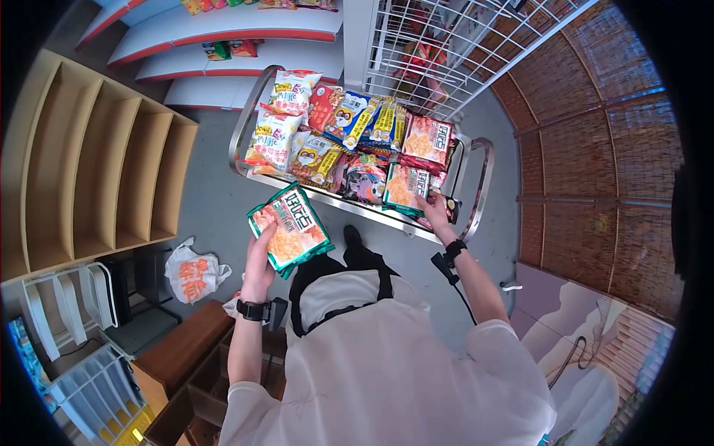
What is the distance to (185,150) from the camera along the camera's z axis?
4.218 ft

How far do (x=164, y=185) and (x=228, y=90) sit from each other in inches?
30.17

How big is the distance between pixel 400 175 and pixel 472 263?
0.321 meters

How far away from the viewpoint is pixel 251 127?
58.7cm

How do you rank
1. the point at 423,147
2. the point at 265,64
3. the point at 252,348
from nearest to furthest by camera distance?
1. the point at 252,348
2. the point at 423,147
3. the point at 265,64

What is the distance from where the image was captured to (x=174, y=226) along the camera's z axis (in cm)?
138.8

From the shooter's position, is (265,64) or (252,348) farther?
(265,64)

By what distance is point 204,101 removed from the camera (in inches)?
47.46

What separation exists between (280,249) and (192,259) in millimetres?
1559

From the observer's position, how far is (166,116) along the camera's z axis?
0.975m

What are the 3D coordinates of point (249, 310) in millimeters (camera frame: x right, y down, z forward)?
(-175, 164, 385)

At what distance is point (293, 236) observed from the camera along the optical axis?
41.9 cm

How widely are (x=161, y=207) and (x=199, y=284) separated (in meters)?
0.622

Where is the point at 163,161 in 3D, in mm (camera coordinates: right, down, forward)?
(-1165, -405, 1114)

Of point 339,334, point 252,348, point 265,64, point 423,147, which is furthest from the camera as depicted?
point 265,64

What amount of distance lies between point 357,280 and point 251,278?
0.220 meters

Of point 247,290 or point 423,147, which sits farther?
point 423,147

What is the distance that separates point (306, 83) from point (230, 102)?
951mm

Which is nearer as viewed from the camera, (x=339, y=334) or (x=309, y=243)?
(x=339, y=334)

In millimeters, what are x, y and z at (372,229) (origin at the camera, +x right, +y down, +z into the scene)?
(187, 40, 1406)

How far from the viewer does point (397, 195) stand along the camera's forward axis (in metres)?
0.628

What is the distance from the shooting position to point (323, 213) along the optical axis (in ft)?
4.623

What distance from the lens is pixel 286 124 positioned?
21.46 inches
